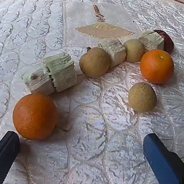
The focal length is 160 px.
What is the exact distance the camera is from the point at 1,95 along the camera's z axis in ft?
0.443

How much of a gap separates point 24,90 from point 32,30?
0.104 m

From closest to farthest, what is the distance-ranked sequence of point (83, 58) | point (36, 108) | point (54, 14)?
point (36, 108)
point (83, 58)
point (54, 14)

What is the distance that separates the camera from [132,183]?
9.9cm

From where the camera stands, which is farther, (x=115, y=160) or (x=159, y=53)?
(x=159, y=53)

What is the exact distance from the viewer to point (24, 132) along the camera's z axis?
0.097m

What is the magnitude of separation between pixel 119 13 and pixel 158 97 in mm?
163

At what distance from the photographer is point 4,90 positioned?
0.138 meters

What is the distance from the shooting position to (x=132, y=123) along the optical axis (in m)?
0.128

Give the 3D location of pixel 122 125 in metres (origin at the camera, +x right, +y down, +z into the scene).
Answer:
(0.025, 0.027, 0.127)

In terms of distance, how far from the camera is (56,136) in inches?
4.63

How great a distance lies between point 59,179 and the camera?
0.323ft

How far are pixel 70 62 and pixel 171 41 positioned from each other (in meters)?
0.126

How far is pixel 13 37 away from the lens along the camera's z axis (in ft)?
0.622

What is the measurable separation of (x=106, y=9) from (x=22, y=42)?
148 mm

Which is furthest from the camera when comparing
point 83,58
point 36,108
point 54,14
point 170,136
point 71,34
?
point 54,14

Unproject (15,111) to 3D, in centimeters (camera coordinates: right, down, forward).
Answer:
(-5.0, 1.3, 9.9)

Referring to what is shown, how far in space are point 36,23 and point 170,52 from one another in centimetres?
18.5

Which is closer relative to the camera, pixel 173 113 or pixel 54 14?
pixel 173 113

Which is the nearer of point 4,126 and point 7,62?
point 4,126

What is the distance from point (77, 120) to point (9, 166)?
0.203 feet

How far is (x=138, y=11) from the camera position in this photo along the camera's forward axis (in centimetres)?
25.3

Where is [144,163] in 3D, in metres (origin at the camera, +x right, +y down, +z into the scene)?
(0.039, 0.052, 0.108)
